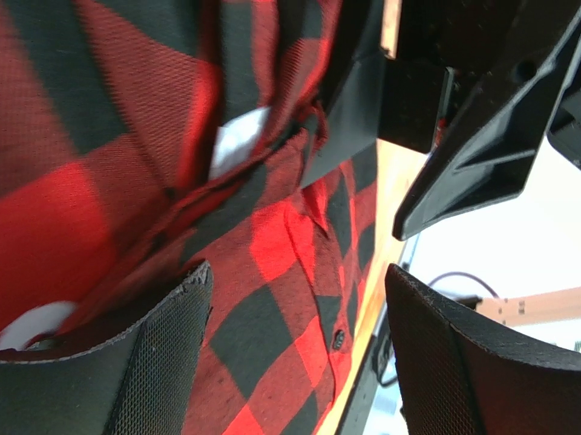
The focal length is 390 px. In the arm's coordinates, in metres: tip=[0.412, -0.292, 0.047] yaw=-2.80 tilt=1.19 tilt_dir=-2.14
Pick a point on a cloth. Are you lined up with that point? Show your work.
Cloth: at (75, 94)
Spot straight below the gripper: (235, 258)
Gap right in the image: about -0.062 m
Gap up in the image: about 0.062 m
Image right, in the arm's axes = (cos(yaw), sin(yaw)) = (cos(-2.80), sin(-2.80)) = (-0.942, -0.335)
Image up, in the arm's axes = (-sin(yaw), cos(yaw)) = (0.335, -0.942)
Move = gap right * image right + gap up * image up = -0.062 * (-0.942, -0.335) + 0.062 * (0.335, -0.942) = (0.079, -0.038) m
Goal = tip + move = (0.412, -0.292) + (0.079, -0.038) = (0.491, -0.330) m
Length of the move = sqrt(0.079^2 + (-0.038)^2) = 0.088 m
Lined up (within 0.02 m)? 0.088 >= 0.02, so no
